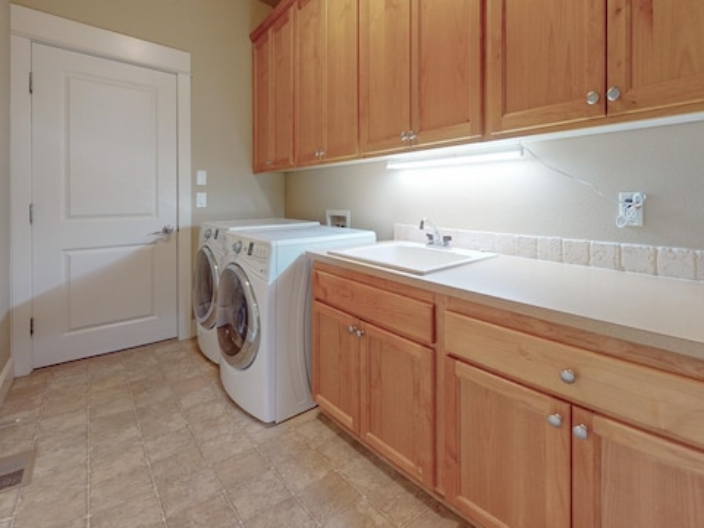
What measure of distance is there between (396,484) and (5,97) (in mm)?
2950

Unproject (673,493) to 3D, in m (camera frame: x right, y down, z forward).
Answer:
(0.67, 0.48, 0.76)

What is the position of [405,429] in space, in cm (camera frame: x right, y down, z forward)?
(20, 60, 143)

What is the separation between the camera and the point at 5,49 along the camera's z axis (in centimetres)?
245

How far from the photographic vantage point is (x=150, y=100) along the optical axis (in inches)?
118

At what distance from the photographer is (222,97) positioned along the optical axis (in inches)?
128

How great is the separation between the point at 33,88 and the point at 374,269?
2.56 meters

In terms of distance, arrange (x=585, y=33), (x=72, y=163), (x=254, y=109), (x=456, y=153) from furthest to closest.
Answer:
(x=254, y=109), (x=72, y=163), (x=456, y=153), (x=585, y=33)

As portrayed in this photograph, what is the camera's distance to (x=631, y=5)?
1007 millimetres

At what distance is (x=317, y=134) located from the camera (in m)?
2.38

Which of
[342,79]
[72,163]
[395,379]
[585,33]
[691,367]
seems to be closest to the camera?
[691,367]

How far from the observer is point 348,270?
5.51 ft

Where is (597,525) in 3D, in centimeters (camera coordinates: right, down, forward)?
(59, 62, 89)

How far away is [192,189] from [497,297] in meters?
2.77

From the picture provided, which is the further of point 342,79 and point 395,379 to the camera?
point 342,79

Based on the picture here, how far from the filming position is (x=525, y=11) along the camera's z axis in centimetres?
125

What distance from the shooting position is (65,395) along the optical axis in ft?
7.87

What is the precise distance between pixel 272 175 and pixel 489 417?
293 centimetres

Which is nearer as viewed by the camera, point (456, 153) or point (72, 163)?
point (456, 153)

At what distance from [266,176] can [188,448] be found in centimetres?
229

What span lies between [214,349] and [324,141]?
154 cm

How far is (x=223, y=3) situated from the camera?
3.19 m

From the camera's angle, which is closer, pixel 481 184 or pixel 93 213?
pixel 481 184
